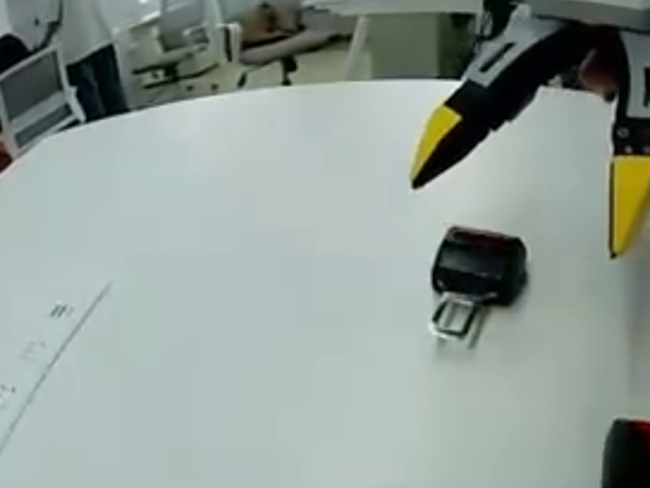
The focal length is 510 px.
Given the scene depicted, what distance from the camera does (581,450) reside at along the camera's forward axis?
19.4cm

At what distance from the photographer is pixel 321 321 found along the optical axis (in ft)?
0.977

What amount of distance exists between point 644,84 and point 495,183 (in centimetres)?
20.1

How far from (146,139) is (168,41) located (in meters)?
3.492

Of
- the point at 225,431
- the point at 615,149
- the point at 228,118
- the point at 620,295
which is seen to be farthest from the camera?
the point at 228,118

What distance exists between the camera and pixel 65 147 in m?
0.789

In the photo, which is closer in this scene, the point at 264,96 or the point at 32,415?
the point at 32,415

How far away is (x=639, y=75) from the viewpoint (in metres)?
0.214

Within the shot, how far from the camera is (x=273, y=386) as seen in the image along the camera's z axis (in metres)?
0.263

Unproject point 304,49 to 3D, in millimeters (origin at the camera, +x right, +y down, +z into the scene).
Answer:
(-158, -1068, 2648)

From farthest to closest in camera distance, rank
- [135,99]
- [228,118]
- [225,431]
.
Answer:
1. [135,99]
2. [228,118]
3. [225,431]

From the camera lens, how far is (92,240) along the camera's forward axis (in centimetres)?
45.9

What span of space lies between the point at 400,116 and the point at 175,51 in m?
3.430

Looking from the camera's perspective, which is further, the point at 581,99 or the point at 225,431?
the point at 581,99

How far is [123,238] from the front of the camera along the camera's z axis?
0.444 m

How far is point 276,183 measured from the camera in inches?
18.39

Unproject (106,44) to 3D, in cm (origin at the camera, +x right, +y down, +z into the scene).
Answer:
(-169.7, -157.0, 340.0)

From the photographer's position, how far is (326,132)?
0.555 m

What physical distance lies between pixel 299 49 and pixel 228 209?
241.6cm

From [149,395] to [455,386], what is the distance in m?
0.174

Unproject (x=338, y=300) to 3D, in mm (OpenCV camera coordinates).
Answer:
(8, 35, 313)

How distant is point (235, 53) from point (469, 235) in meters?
2.598

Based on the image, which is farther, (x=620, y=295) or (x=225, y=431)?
(x=620, y=295)
